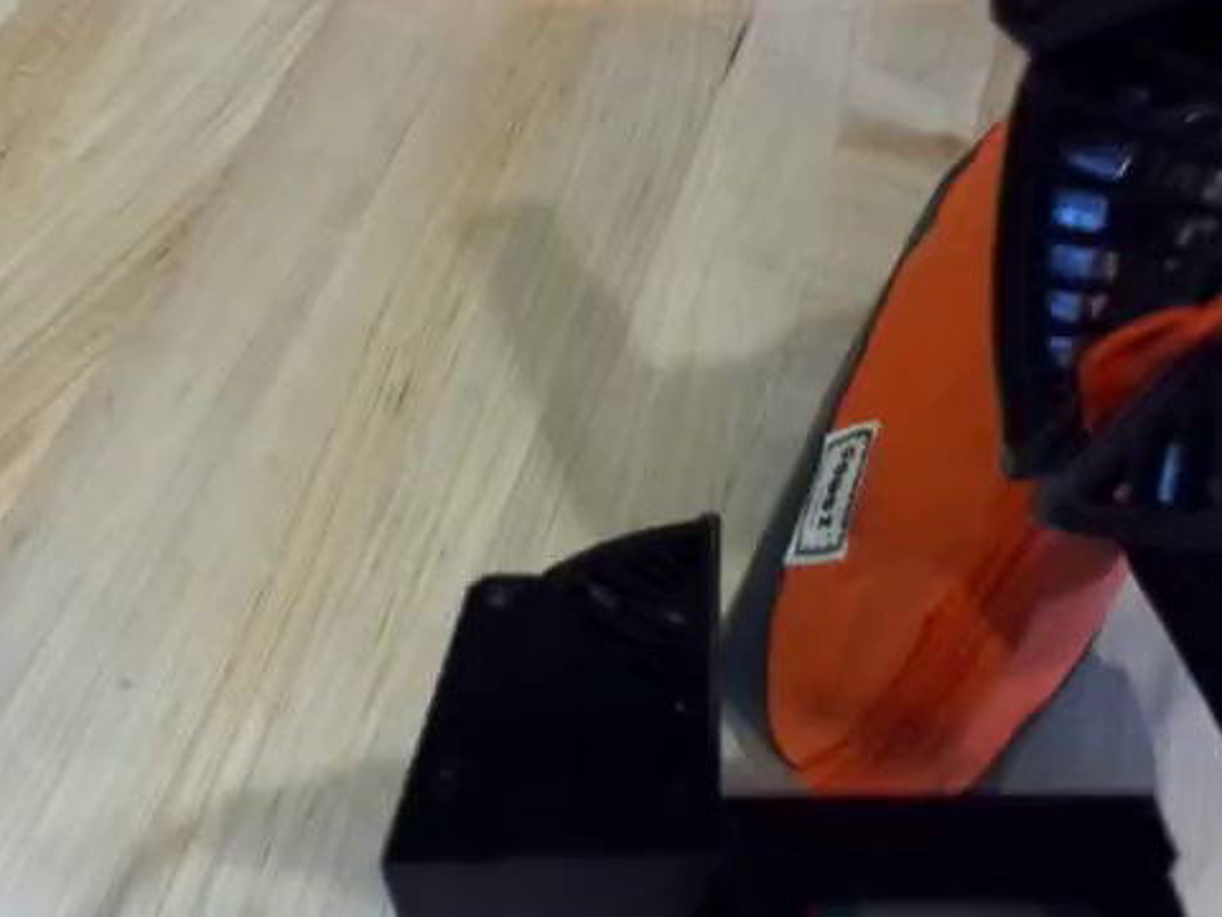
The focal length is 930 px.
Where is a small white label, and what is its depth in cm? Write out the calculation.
Pixel: (818, 546)
Edge pixels: (812, 564), (858, 426)
Apparent size = sqrt((858 - 812)^2 + (564 - 426)^2) = 145 px
True size: about 3.5 cm
Depth = focal length * true size / apparent size = 930 * 3.5 / 145 = 22.4 cm
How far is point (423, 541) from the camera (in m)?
0.26
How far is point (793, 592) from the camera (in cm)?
22.4
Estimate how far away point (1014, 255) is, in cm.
16.2
